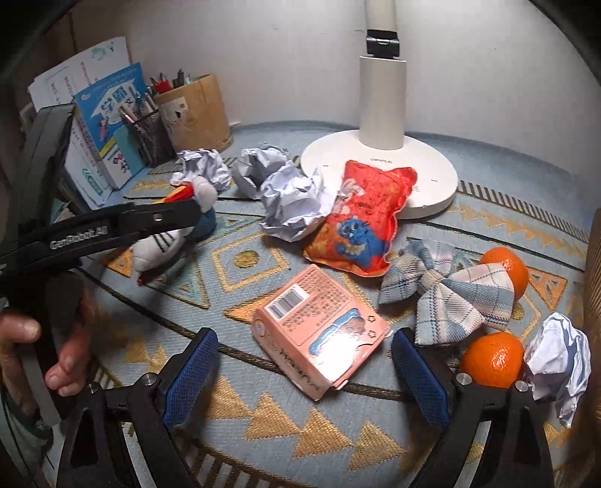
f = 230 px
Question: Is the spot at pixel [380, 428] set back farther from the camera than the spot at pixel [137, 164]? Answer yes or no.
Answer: No

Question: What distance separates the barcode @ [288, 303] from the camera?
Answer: Approx. 11.4 cm

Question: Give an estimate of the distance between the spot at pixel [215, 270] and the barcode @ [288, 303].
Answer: Approx. 7.4 cm

